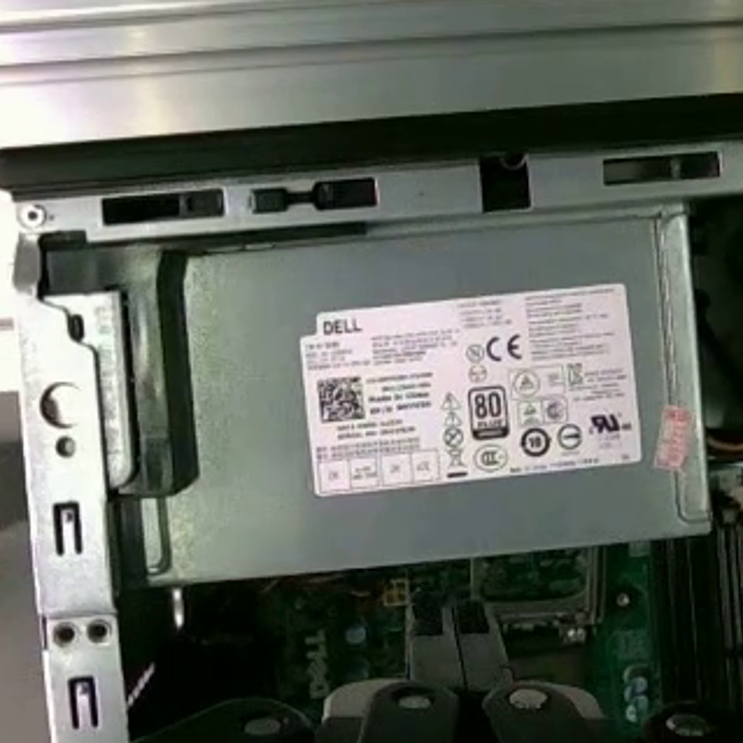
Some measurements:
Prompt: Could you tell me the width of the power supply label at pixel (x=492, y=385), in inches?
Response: 1.7 in

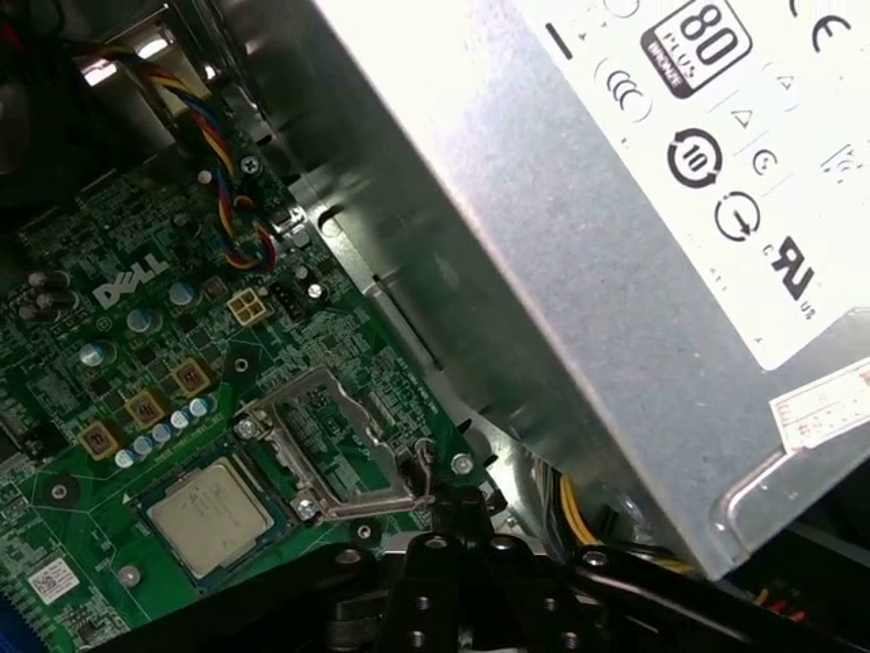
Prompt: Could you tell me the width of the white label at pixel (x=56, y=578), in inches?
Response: 0.5 in

